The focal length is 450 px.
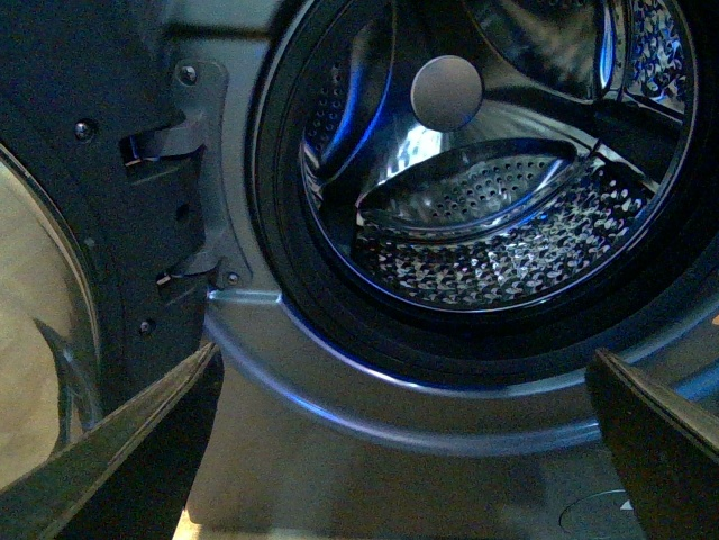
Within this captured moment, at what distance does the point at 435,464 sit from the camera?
457mm

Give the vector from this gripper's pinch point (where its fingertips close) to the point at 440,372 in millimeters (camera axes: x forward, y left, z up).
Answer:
(301, -63, -68)

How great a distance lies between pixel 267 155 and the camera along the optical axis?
0.29 meters

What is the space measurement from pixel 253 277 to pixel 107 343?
0.12 m

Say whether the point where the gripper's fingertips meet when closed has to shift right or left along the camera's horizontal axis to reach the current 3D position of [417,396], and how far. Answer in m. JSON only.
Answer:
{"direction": "right", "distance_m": 0.042}

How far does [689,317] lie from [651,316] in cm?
2.8

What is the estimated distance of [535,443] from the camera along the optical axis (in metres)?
0.42

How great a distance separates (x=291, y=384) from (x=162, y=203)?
0.20 m

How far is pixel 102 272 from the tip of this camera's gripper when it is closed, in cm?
19.3

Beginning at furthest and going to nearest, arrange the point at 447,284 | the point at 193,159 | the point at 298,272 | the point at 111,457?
the point at 447,284, the point at 298,272, the point at 193,159, the point at 111,457

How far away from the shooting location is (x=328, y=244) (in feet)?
1.33

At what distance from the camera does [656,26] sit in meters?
0.56

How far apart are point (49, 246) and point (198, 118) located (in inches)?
4.62

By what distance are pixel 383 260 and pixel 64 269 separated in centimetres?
54.9

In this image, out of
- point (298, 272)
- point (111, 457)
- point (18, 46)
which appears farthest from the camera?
point (298, 272)

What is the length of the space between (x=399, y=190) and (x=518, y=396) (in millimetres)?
451

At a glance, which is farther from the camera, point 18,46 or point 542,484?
point 542,484

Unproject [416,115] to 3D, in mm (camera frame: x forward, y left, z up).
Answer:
(691, -88, 249)

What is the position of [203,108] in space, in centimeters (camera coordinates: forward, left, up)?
(27.3, 9.5, 10.3)

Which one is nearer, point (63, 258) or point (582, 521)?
point (63, 258)

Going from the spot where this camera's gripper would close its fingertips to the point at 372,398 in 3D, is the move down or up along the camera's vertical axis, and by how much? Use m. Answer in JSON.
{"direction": "down", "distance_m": 0.092}

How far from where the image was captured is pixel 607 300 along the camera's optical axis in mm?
406

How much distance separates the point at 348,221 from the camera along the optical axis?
76.6 centimetres

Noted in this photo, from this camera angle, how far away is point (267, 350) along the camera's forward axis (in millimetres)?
379

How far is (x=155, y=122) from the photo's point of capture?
0.24 m

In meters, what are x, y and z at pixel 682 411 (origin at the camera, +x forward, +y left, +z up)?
(0.076, -0.055, -0.023)

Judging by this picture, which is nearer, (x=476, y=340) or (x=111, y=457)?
(x=111, y=457)
